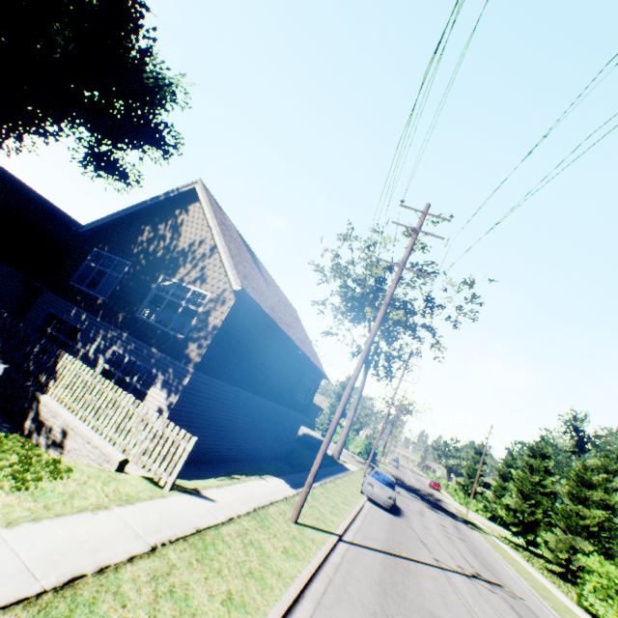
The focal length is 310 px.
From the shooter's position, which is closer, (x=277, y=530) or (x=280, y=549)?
(x=280, y=549)

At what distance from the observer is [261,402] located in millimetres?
16750

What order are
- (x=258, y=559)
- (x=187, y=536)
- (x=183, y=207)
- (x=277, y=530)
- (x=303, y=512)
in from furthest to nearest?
(x=183, y=207), (x=303, y=512), (x=277, y=530), (x=258, y=559), (x=187, y=536)

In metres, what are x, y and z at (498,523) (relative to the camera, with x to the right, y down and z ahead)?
(32.53, 36.83, 52.97)

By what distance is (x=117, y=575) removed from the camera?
13.5ft

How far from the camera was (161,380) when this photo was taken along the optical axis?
11352 millimetres

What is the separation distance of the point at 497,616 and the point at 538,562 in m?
27.3

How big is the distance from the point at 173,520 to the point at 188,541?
613mm

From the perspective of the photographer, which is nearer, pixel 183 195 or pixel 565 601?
pixel 183 195

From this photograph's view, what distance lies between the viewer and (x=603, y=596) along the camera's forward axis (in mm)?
16891

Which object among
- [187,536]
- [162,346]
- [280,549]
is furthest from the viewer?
[162,346]

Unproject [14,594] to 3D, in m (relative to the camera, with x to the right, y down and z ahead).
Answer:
(-3.11, 3.01, 3.26)

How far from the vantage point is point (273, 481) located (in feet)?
39.2

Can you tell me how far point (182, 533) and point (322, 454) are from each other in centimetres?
457

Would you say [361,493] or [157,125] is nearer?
[361,493]

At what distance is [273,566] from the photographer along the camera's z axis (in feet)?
20.3

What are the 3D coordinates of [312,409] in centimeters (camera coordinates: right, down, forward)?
(72, 2151, 6588)

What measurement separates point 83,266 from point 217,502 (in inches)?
533

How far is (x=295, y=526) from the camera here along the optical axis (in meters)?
8.68

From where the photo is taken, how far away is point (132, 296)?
44.3 feet

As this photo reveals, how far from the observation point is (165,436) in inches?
305

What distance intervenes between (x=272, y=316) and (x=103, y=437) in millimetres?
8209

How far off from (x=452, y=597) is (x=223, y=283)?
13.1m
